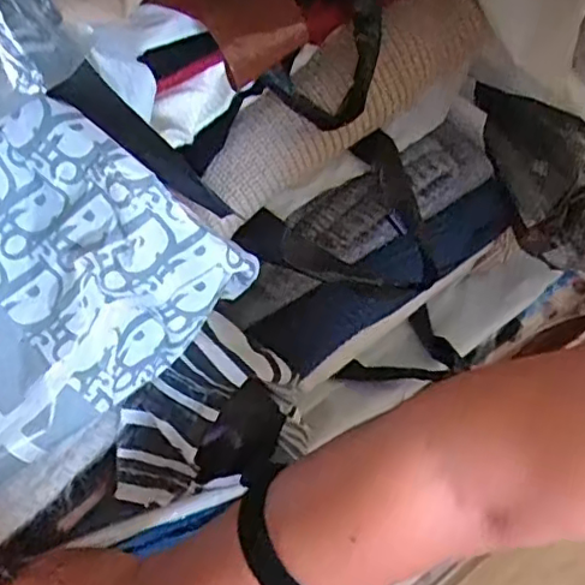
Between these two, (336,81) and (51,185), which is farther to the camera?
(336,81)

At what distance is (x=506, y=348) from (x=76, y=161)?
0.42 m

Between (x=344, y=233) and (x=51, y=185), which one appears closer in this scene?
(x=51, y=185)

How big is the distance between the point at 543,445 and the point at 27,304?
232 millimetres

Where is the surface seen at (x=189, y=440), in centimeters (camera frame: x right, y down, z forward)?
(-6.4, 9.1, 43.4)

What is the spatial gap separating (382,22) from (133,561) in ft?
1.21

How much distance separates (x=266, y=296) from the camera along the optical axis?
467 mm

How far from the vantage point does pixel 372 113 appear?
44.3 centimetres

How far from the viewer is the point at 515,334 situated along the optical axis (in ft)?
1.95

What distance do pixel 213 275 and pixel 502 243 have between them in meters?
0.33

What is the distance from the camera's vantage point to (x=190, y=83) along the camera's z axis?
0.38 meters

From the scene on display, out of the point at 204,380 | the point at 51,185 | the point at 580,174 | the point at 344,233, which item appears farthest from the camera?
the point at 580,174

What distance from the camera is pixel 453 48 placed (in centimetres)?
45.3

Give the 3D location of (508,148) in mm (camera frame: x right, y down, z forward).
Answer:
(174, -116, 533)

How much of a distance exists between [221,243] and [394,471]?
129mm

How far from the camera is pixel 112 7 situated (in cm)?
27.8

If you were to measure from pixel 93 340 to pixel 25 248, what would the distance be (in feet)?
0.17

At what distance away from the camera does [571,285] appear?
61.3 cm

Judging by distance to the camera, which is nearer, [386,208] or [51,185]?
[51,185]

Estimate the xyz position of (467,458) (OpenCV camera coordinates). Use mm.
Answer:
(72, 67, 281)

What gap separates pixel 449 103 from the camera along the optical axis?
0.49 metres

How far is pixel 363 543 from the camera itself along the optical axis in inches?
12.39

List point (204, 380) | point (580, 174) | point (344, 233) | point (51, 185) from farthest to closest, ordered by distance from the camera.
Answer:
point (580, 174) > point (344, 233) > point (204, 380) > point (51, 185)
